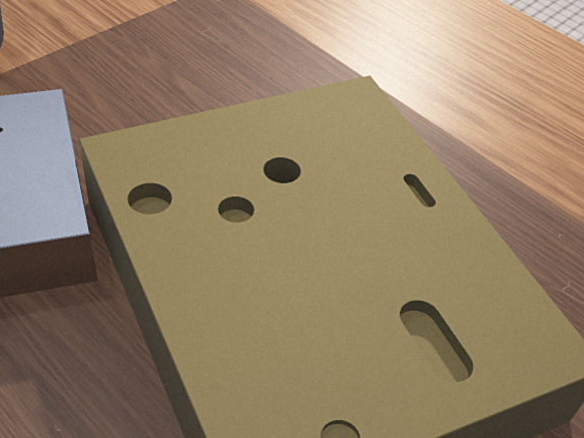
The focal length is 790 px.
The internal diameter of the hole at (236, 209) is 1.8 cm.
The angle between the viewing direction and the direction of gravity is 44°.
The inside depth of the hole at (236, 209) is 1.0 cm.
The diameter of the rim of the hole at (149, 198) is 2.2 cm.
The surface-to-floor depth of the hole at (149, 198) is 1.0 cm.
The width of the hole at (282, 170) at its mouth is 1.9 cm.
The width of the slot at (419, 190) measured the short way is 0.8 cm.
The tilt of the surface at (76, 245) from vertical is 0°.
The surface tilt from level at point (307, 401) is 0°.
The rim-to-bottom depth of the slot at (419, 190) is 0.8 cm.
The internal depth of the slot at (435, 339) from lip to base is 0.8 cm.
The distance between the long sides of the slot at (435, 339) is 1.9 cm.
